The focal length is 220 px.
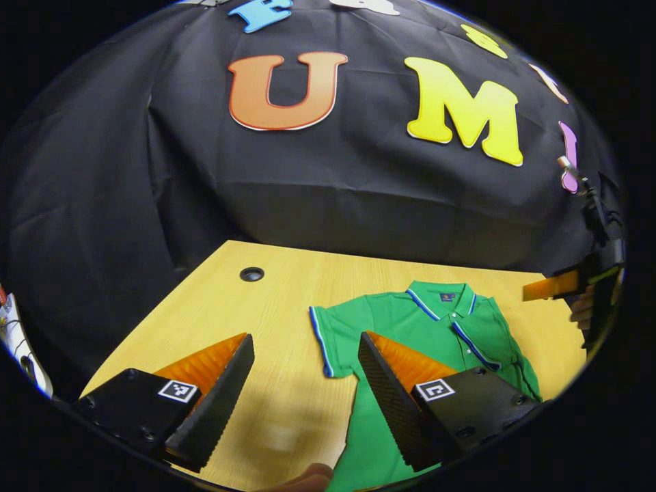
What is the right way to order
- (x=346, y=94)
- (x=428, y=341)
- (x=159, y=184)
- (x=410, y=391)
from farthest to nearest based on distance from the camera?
(x=159, y=184) → (x=346, y=94) → (x=428, y=341) → (x=410, y=391)

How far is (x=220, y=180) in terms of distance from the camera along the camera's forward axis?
47.9cm

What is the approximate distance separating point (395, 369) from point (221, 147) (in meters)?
0.584

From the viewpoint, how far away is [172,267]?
0.574m

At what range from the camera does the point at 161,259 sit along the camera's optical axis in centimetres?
53.2

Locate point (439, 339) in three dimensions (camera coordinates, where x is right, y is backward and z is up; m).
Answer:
(0.188, -0.298, -0.174)

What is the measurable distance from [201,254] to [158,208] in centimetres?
21.2

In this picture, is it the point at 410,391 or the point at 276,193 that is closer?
the point at 410,391

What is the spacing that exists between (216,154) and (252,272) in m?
0.350

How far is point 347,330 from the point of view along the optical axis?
0.319 meters

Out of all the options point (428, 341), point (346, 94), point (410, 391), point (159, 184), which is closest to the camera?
point (410, 391)

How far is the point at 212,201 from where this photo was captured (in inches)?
20.17

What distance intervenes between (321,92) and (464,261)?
60.2cm

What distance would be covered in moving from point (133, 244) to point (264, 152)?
466mm

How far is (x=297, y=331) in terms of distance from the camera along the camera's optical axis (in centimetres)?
30.9

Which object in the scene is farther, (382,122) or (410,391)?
(382,122)

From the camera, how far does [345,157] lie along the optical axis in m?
0.445

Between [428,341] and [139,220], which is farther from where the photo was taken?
[139,220]

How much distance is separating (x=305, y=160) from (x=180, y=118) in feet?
1.252

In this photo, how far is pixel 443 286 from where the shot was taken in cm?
42.8

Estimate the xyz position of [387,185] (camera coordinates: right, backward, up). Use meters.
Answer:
(0.135, -0.458, 0.153)

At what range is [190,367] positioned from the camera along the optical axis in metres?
0.082

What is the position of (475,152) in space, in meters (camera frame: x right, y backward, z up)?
(0.355, -0.388, 0.253)
